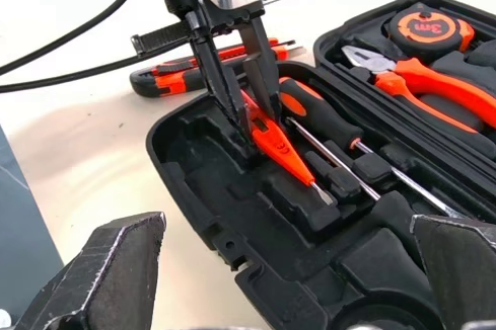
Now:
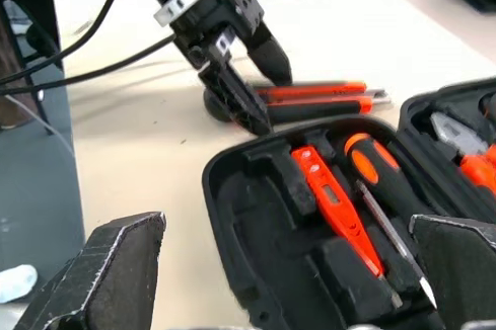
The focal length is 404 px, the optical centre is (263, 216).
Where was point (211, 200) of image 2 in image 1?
[160, 165]
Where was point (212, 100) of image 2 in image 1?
[140, 80]
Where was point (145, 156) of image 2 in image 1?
[87, 146]
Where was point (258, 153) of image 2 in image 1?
[193, 115]
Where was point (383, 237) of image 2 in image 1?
[321, 158]
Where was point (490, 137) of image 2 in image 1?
[396, 55]
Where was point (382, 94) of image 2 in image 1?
[294, 42]
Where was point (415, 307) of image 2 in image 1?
[361, 209]
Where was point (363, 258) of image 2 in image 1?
[307, 179]
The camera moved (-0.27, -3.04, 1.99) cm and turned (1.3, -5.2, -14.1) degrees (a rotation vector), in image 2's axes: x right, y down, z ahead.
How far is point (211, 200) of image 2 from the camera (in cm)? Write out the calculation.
Same point in image 1: (160, 165)
Lens distortion: small
With the camera's turn undone = (160, 165) rotated by (-1.3, 5.2, 14.1) degrees = (212, 156)
Shift in y = 156 − 200 = -44 px
Pixels from centre = 156 − 216 = -60 px
Depth = (focal length × move down − pixels from centre × move ahead) ÷ shift = (404 × (-3.04) − (-60) × 1.99) ÷ (-44) = (-1228.16 − (-119.4)) ÷ (-44) = -1108.76 ÷ (-44) = 25.2 cm
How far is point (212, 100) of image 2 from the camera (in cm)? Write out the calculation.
Same point in image 1: (140, 80)
Lens distortion: small
With the camera's turn undone = (140, 80) rotated by (-1.3, 5.2, 14.1) degrees = (214, 72)
Shift in y = 72 − 100 = -28 px
Pixels from centre = 72 − 216 = -144 px
Depth = (focal length × move down − pixels from centre × move ahead) ÷ shift = (404 × (-3.04) − (-144) × 1.99) ÷ (-28) = (-1228.16 − (-286.56)) ÷ (-28) = -941.6 ÷ (-28) = 33.6 cm
